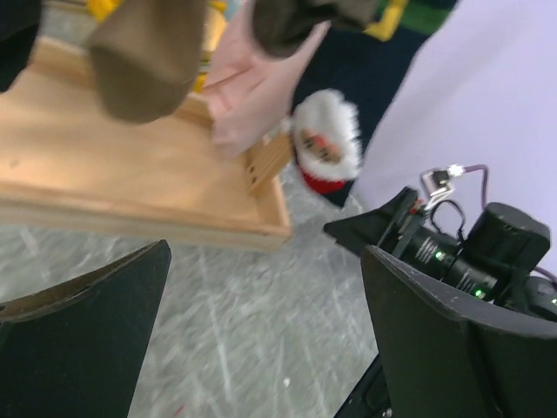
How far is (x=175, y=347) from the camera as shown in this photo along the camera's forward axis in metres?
0.363

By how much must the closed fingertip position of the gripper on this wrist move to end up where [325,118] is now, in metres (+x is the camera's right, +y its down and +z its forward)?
(0.041, -0.085, 0.098)

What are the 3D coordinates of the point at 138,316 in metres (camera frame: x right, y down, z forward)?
(-0.048, 0.037, 0.118)

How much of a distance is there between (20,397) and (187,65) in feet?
0.564

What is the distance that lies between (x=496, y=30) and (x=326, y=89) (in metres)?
0.526

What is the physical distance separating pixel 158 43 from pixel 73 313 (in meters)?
0.152

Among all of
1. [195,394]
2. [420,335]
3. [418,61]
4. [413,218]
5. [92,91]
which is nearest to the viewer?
[420,335]

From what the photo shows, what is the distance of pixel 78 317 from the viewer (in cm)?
8.3

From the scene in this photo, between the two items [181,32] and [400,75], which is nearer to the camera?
[181,32]

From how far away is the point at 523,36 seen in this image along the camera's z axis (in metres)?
0.558

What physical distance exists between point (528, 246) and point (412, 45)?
27.3cm

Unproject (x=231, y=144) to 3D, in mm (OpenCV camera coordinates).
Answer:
(-50, -73, 377)

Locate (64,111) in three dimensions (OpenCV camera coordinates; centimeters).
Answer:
(-27.1, -12.8, 42.9)

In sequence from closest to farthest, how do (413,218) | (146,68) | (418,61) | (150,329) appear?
(150,329) → (146,68) → (413,218) → (418,61)

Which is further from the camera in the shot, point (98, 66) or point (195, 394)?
point (195, 394)

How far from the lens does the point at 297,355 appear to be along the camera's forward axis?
17.61 inches

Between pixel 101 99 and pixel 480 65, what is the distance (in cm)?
64.2

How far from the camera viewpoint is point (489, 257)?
378mm

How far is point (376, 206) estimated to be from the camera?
79.8 cm

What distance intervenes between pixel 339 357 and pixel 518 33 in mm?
598

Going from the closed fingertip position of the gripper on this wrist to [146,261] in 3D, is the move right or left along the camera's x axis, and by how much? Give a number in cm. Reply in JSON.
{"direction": "left", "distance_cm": 4.2}

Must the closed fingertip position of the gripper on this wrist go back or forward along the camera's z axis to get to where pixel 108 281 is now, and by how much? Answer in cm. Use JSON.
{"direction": "back", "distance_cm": 5.2}

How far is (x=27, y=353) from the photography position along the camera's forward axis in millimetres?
67

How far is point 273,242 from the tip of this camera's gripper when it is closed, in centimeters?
33.4

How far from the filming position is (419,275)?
0.107 m

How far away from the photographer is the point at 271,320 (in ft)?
1.486

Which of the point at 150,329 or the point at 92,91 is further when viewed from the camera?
the point at 92,91
